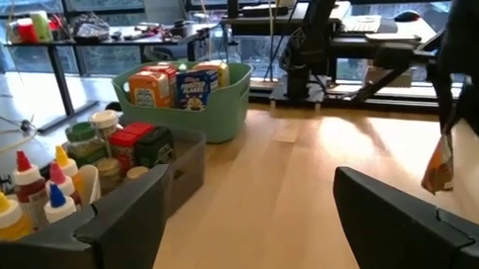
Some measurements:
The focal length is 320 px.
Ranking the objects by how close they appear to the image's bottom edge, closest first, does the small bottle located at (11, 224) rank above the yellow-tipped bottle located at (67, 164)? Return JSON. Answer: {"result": "yes"}
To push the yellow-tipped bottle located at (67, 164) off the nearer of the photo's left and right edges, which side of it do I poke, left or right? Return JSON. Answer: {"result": "right"}
